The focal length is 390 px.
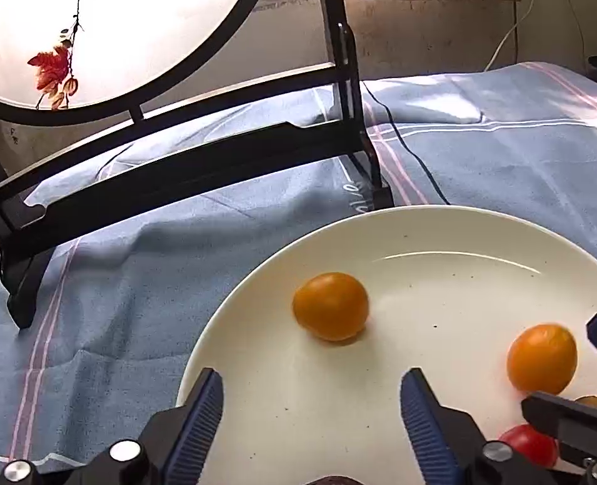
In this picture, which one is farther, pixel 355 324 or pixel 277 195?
pixel 277 195

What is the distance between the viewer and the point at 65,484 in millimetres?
64

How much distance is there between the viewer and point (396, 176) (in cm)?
33.7

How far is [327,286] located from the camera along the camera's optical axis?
0.653 ft

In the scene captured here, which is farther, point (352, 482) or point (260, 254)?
point (260, 254)

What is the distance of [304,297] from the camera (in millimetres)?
201

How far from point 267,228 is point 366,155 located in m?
0.099

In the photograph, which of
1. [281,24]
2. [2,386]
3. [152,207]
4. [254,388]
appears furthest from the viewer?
[281,24]

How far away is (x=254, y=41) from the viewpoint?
870 millimetres

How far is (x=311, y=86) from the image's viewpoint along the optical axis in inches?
11.34

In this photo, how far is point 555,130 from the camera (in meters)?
0.363

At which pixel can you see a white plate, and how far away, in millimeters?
(442, 259), 230 millimeters

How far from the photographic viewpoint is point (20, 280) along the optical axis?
0.973 feet

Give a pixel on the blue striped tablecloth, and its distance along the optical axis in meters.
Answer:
[536,152], 0.333 meters

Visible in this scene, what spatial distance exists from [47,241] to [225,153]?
0.649 ft

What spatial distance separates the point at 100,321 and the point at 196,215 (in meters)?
0.132

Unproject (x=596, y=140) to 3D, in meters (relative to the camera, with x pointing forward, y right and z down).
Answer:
(0.335, 0.339, -0.129)

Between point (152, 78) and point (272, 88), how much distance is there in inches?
3.69

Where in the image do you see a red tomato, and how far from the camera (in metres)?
(526, 443), 0.121 metres

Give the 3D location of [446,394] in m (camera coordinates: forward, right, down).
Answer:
(0.173, 0.075, 0.075)
